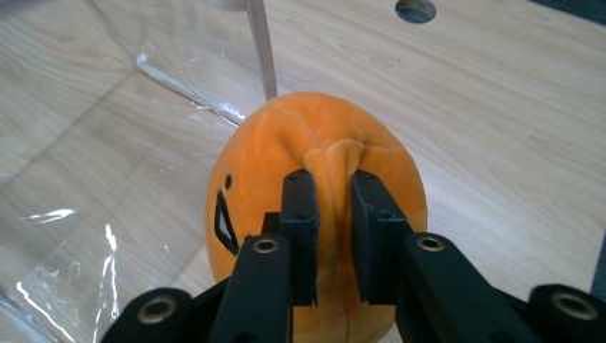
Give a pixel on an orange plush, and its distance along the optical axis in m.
(x=333, y=203), 0.10 metres
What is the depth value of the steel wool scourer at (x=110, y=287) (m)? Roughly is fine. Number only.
not found
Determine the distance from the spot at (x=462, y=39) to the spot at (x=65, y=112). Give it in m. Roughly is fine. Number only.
0.45
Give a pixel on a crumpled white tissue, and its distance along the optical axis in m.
not in this picture
